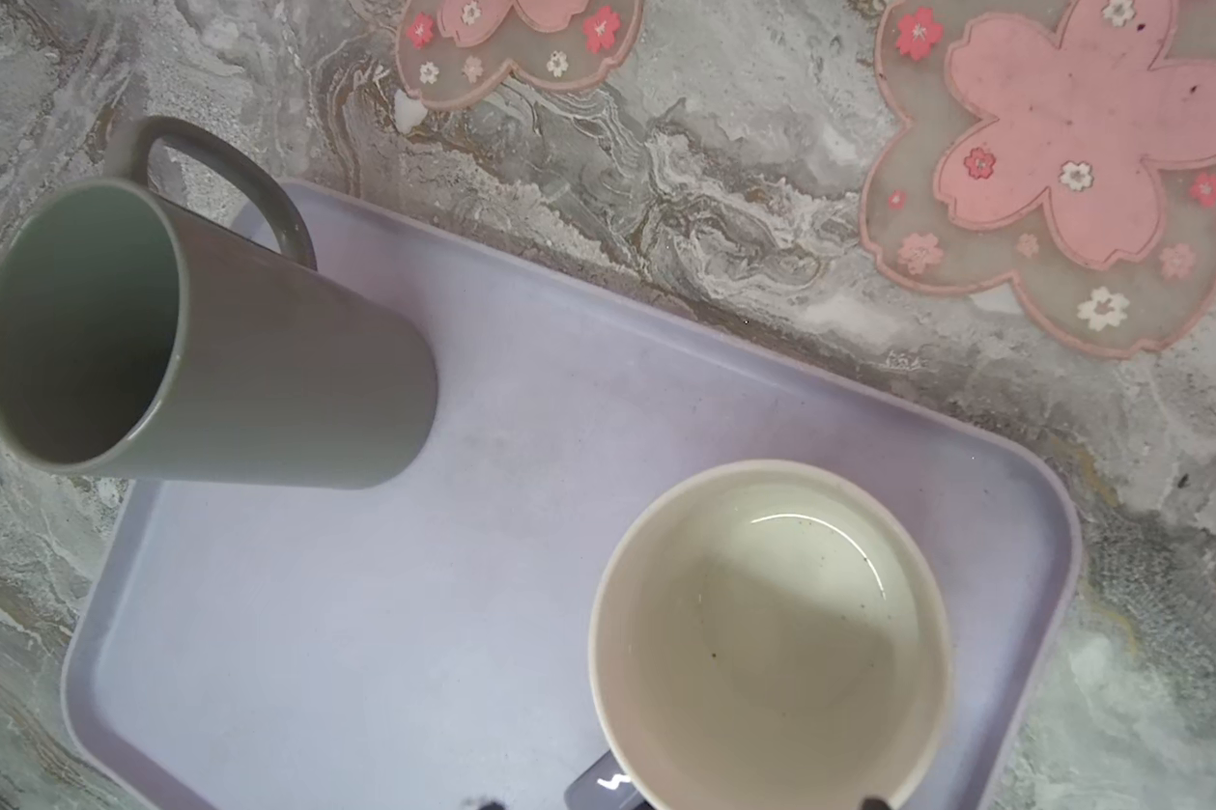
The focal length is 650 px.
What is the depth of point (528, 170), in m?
0.28
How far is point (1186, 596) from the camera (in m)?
0.21
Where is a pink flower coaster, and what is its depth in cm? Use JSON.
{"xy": [1119, 110], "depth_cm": 22.5}
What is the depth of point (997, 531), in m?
0.22
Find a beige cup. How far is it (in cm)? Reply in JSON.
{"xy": [772, 625], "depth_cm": 23.3}
